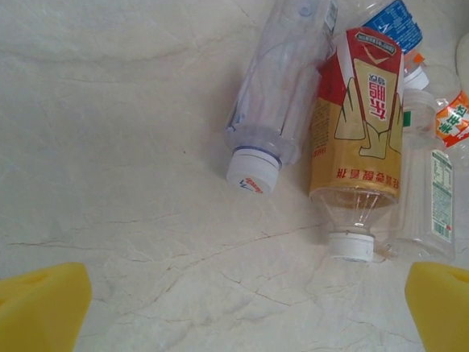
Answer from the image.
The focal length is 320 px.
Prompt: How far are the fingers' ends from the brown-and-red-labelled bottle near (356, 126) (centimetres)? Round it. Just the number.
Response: 16

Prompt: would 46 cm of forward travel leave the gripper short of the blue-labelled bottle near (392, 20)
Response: nope

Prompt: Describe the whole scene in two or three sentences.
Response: Several plastic bottles lie close together on a pale, marble-patterned surface, mostly toward the right side. One has a gold and red wrapper, while the others are mostly clear. Two yellow gripper tips show at the lower corners.

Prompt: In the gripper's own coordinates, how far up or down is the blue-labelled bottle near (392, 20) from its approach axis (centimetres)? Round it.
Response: up: 6

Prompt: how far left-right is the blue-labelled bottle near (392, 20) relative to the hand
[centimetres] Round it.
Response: right: 14

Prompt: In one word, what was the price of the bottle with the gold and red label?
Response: Unknown

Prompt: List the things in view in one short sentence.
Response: There are several plastic bottles, a pale veined surface and two yellow gripper tips.

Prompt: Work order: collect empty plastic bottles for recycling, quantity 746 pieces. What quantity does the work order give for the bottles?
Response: 746 pieces

